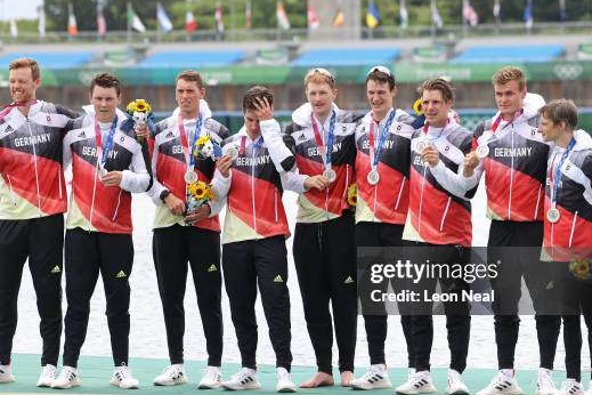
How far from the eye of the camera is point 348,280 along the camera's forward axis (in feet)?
29.0

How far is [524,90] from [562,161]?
568 millimetres

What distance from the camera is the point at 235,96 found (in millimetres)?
55295

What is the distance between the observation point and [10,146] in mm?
8874

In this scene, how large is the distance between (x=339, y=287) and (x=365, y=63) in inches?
1938

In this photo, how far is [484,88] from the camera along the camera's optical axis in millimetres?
53213

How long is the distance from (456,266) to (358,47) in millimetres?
58405

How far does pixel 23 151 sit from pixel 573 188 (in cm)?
337

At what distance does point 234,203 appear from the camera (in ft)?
28.8

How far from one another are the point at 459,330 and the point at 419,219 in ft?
2.28

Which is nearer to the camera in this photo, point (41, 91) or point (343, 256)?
point (343, 256)

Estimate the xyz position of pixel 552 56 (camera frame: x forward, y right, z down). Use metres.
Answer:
(60.38, 10.88, -5.97)

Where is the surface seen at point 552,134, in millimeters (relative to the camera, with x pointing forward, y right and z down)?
(8081, 1457, -359)

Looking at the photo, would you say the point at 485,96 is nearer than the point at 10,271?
No

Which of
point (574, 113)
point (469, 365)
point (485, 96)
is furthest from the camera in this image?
point (485, 96)

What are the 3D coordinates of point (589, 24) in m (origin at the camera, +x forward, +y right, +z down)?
(61.11, 12.58, -7.41)

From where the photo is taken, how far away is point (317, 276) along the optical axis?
8.89m

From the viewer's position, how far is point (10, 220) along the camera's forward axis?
8818 millimetres

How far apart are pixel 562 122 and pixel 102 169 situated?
2.79 metres

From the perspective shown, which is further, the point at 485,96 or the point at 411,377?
the point at 485,96

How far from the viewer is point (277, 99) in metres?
55.2

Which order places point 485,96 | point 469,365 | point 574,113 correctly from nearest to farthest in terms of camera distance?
point 574,113, point 469,365, point 485,96

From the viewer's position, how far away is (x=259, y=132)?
8.77m
